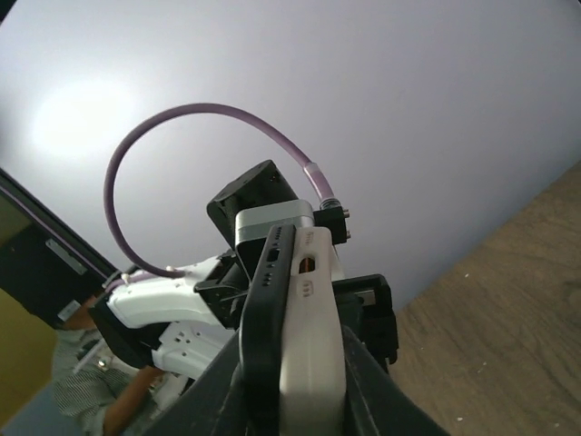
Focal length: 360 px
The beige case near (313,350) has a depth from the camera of 7.3 centimeters.
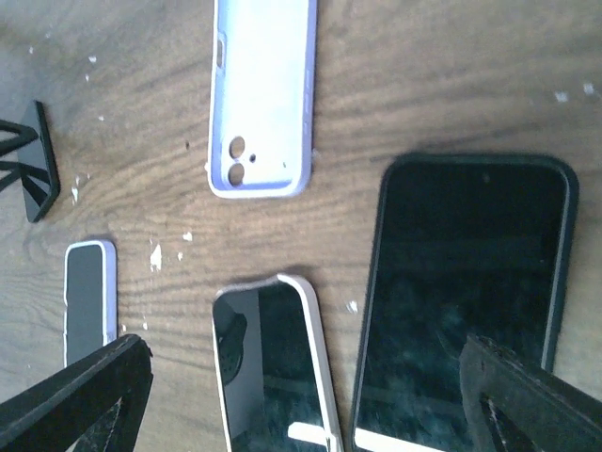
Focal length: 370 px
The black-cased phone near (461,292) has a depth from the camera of 14.9 centimeters.
